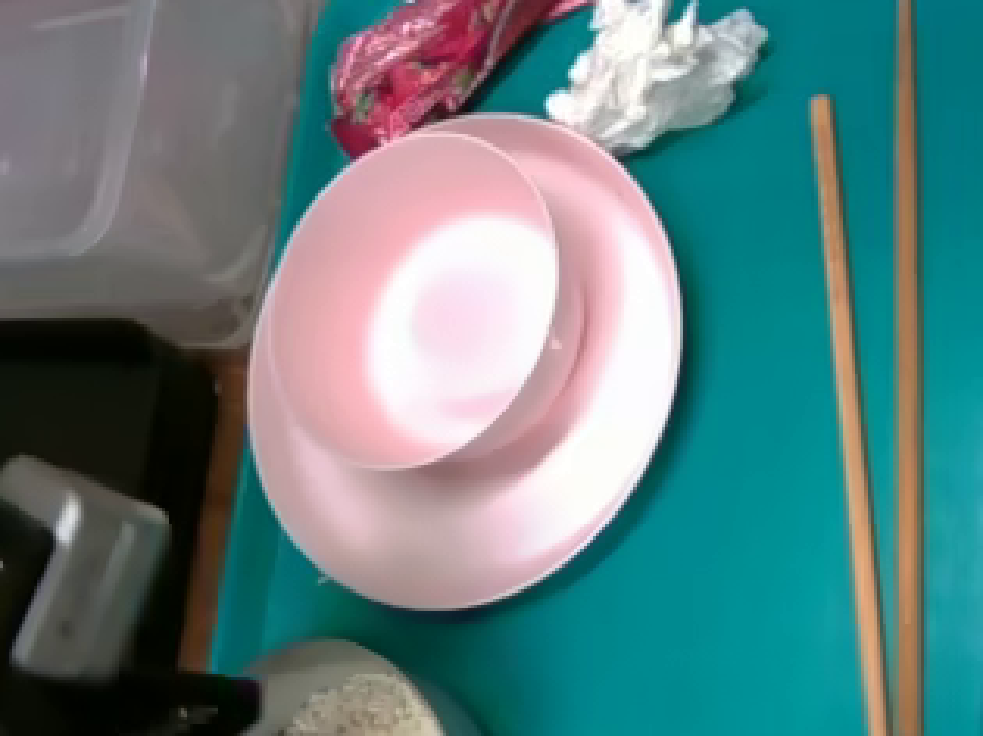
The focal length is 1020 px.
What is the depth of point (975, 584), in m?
0.296
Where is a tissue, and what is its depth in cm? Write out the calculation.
Position in the image: (653, 79)
Opposite edges: (598, 41), (729, 106)
Size in pixels = sqrt((729 - 598)**2 + (106 - 41)**2) = 146 px
True size ~ 5.0 cm
Distance from the camera = focal length * true size / size in pixels = 1020 * 5.0 / 146 = 34.9 cm
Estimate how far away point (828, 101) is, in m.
0.335
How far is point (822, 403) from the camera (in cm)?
32.5
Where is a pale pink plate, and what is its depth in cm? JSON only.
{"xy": [444, 534], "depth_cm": 37.4}
